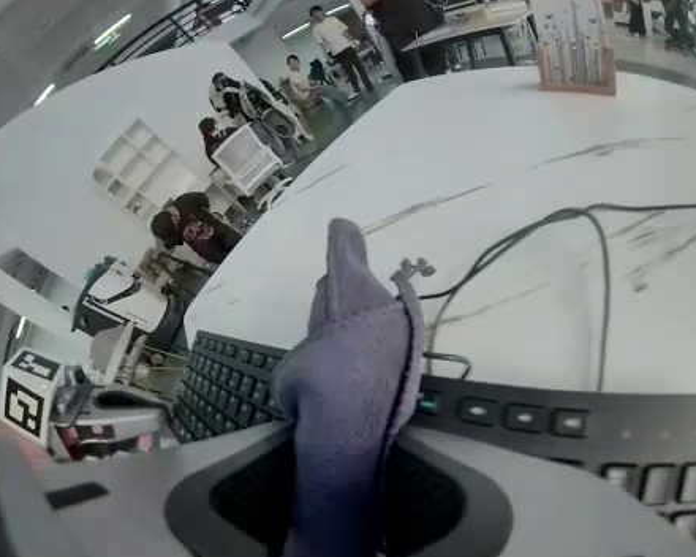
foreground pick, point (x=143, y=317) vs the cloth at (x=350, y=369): the cloth at (x=350, y=369)
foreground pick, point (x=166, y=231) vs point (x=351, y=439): point (x=351, y=439)
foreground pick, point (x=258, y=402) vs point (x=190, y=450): point (x=190, y=450)
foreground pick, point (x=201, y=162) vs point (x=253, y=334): point (x=253, y=334)
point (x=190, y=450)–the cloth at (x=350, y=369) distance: 6.2 cm
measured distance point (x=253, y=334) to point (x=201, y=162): 372.1 cm
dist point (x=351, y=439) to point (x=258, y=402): 10.8 cm
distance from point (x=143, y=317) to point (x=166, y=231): 94.6 cm
